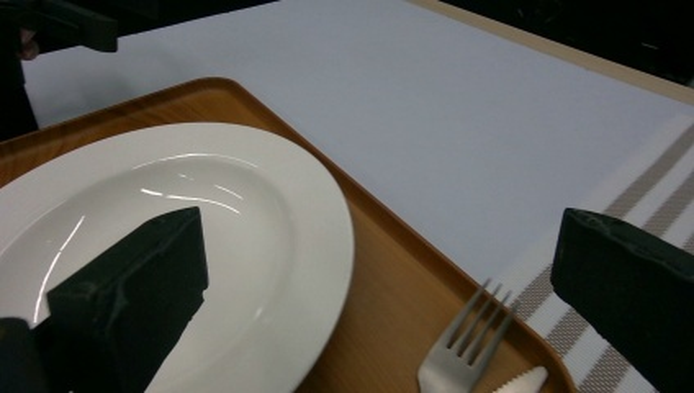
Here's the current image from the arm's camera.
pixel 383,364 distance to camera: 17 centimetres
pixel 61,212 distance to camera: 21 centimetres
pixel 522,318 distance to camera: 19 centimetres
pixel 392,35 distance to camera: 46 centimetres
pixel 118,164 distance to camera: 23 centimetres
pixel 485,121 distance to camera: 32 centimetres
